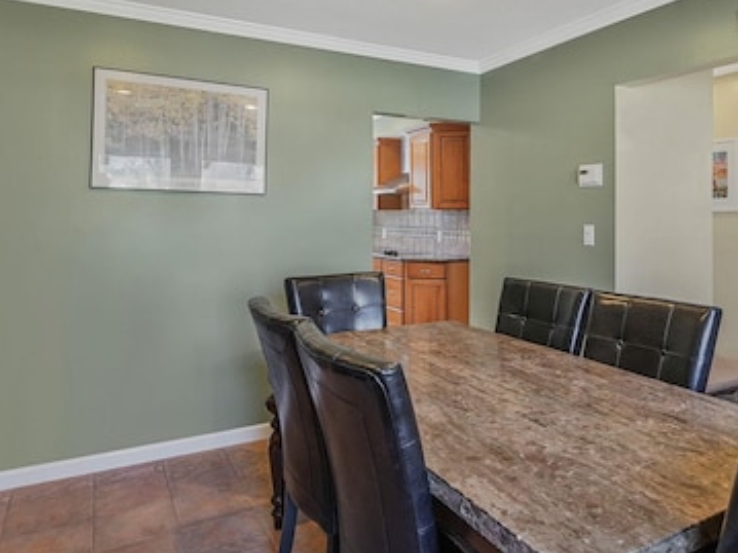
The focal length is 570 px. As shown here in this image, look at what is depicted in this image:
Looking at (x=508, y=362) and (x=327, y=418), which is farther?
(x=508, y=362)

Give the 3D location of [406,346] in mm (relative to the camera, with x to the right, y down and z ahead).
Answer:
(163, 270, 2318)

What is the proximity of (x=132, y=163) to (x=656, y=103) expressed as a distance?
2781mm

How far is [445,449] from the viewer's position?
1.31 metres

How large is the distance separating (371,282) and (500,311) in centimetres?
66

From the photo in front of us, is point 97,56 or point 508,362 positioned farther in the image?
point 97,56

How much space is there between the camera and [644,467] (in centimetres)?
116

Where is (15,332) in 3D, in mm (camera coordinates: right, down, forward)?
(-1625, 237, 2985)

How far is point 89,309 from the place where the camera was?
3088 mm

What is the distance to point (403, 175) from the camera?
6.09 meters

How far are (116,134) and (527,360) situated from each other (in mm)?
2321

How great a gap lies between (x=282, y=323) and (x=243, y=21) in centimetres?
221

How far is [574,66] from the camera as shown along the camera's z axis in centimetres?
301

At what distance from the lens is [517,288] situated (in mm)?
2641

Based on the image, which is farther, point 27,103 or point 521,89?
point 521,89

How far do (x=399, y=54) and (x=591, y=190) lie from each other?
1.51 meters

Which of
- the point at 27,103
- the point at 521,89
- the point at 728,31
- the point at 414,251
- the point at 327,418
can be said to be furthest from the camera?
the point at 414,251

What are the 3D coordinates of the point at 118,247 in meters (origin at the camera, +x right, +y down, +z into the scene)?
(-1.24, -0.17, 3.11)

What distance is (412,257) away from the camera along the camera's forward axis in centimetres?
514

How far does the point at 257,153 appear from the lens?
3309 mm

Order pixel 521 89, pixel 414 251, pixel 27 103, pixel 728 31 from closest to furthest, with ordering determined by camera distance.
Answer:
pixel 728 31 < pixel 27 103 < pixel 521 89 < pixel 414 251

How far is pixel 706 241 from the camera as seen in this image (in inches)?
115

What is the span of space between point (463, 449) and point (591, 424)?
0.36 meters
